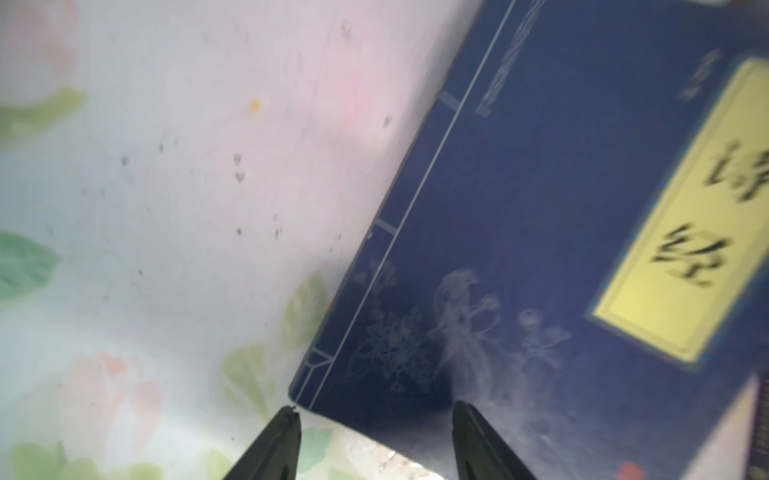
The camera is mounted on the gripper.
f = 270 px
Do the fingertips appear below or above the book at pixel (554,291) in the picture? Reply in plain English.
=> In the picture, the fingertips are below the book at pixel (554,291).
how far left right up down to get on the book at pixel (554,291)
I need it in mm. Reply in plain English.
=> Approximately 66 millimetres right and 33 millimetres up.
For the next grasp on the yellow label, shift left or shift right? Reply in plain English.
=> The answer is right.
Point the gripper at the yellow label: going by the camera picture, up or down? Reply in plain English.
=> The answer is up.
